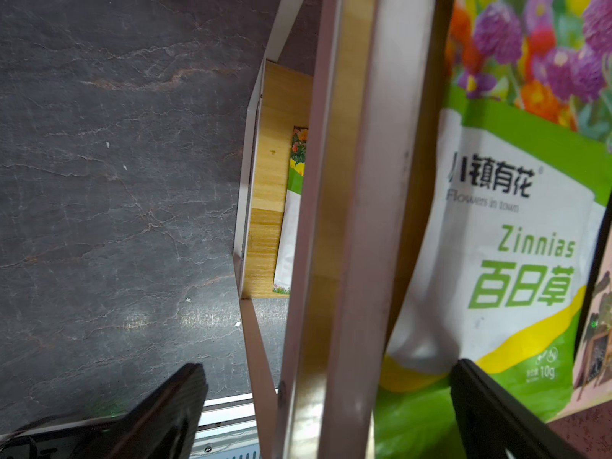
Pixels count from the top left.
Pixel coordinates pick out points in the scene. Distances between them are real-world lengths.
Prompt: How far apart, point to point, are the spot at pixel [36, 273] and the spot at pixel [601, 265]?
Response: 19.9 inches

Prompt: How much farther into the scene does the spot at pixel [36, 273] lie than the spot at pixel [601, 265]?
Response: 8.8 inches

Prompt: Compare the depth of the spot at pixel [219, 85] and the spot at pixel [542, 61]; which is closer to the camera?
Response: The spot at pixel [542, 61]

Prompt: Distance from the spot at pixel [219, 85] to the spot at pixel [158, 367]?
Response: 14.9 inches

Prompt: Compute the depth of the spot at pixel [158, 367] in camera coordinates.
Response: 15.2 inches

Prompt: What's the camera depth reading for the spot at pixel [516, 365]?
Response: 3.8 inches

